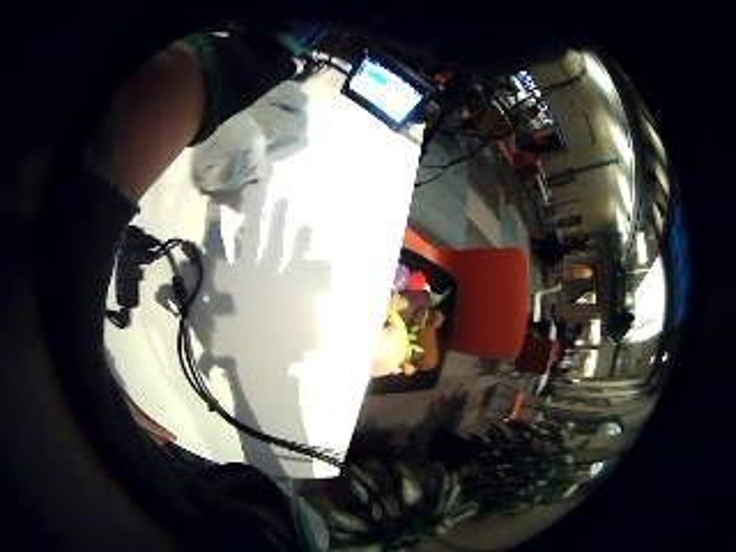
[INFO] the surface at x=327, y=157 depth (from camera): 176 mm
